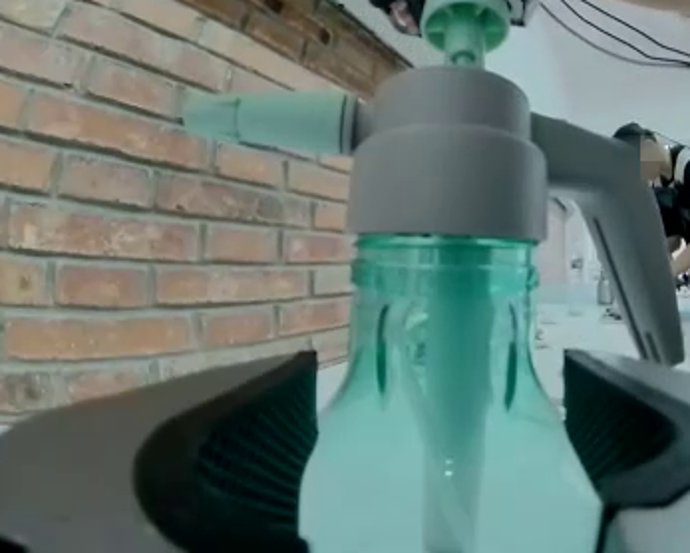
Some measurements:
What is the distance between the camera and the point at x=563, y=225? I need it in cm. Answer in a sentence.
The depth is 218.8 cm.
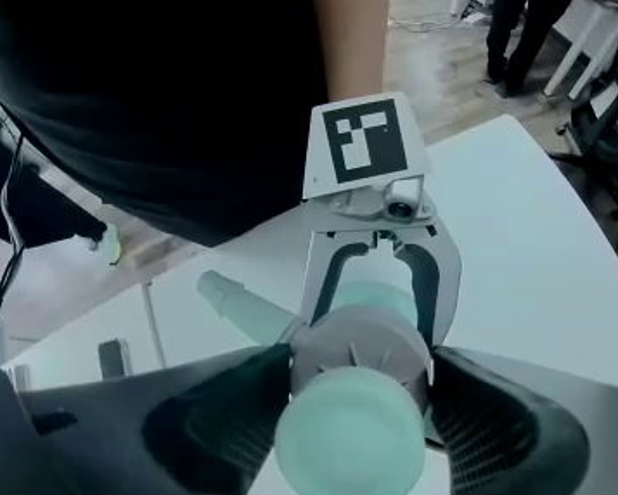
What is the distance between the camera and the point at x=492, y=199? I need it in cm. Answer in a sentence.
The depth is 36.8 cm.
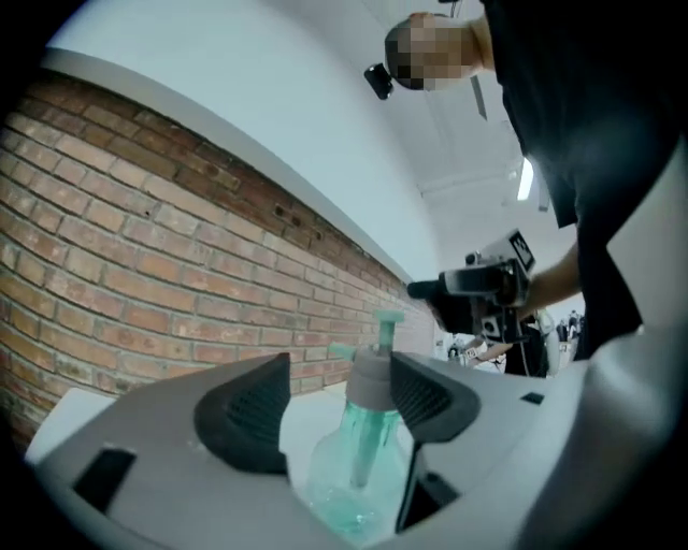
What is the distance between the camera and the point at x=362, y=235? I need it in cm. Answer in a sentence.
The depth is 70.8 cm.
